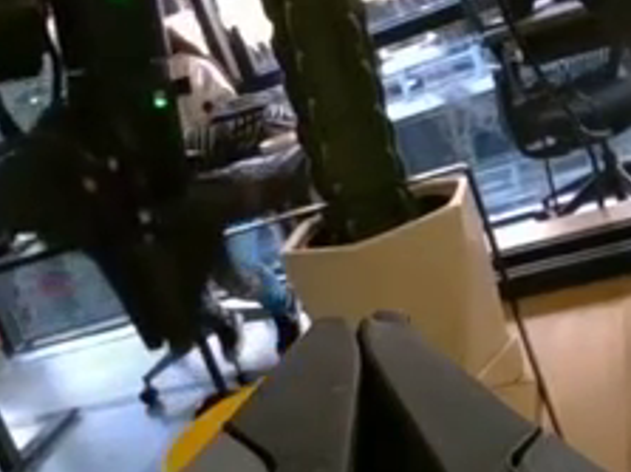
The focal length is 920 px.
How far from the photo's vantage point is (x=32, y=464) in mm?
2896

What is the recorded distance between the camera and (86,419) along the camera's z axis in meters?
3.109

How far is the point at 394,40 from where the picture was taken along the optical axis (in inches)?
130.07

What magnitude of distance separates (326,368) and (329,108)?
0.509 m

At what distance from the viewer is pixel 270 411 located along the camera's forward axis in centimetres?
7.7

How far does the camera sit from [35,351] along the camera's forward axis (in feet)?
12.649

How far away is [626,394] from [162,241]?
0.979 feet

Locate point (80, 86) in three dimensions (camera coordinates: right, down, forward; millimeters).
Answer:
(-119, -76, 455)

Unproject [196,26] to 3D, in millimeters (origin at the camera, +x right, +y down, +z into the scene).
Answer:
(-437, -763, 3284)

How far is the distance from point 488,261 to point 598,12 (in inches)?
8.18

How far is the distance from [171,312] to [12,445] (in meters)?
2.595

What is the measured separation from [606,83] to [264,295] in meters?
1.224

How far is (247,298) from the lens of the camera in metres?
2.999

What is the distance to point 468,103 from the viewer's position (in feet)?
10.783

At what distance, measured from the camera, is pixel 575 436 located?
1.795 feet

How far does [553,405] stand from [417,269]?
0.123m

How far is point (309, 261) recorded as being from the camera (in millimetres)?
597

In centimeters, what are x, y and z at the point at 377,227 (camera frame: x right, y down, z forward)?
(4.0, -0.6, 60.8)
